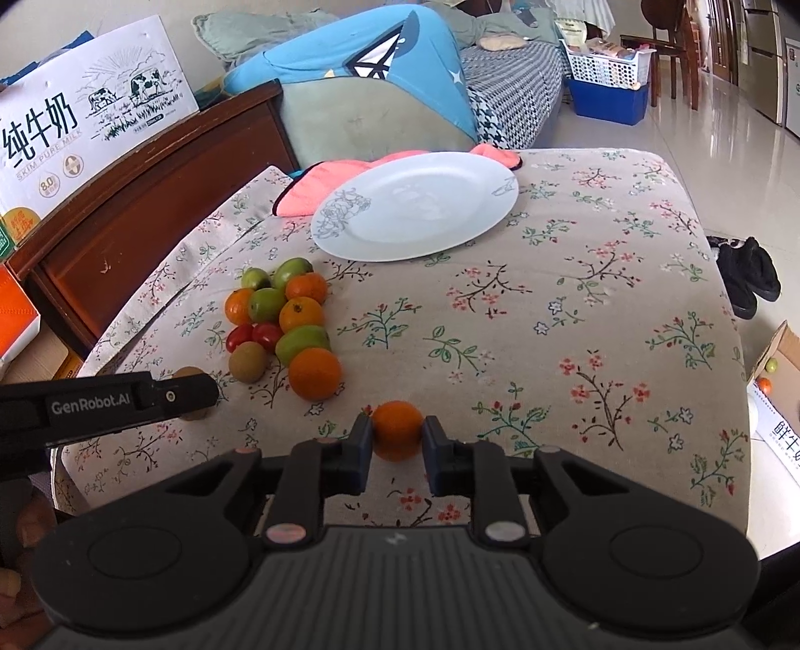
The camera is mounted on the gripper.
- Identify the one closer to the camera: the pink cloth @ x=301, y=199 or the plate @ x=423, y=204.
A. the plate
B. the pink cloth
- A
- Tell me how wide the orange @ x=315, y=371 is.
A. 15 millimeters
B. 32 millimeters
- B
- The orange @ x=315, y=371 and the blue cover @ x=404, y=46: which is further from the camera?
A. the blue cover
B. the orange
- A
